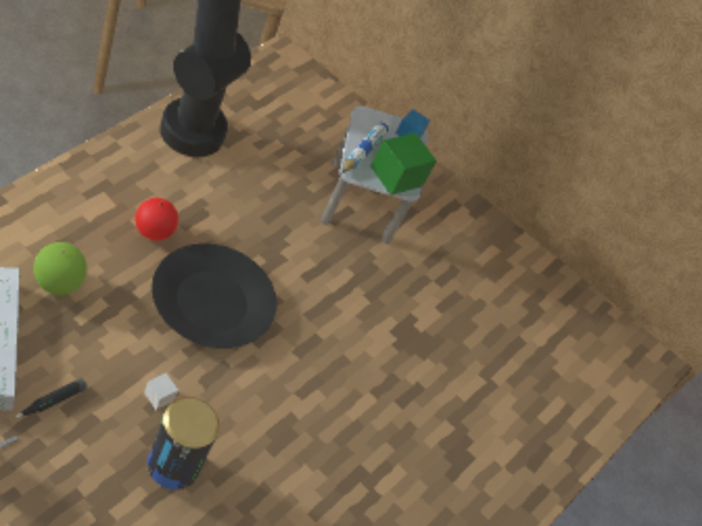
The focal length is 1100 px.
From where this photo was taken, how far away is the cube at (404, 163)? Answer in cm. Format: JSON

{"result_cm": 155}

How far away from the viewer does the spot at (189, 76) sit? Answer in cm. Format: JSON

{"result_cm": 157}

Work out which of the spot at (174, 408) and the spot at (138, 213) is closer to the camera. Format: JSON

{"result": "spot at (174, 408)"}

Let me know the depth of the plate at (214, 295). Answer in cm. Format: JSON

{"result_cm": 153}

